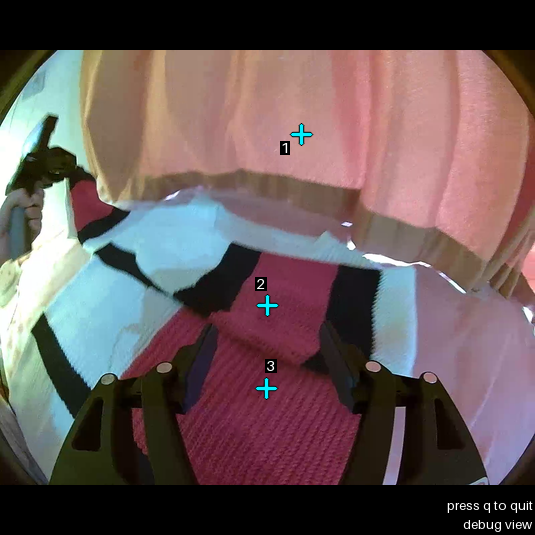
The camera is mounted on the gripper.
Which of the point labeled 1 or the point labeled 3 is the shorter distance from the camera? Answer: That's the point labeled 3.
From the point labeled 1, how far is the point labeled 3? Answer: Estimated: 13.1 in.
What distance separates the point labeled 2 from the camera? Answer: It's about 8.7 in away.
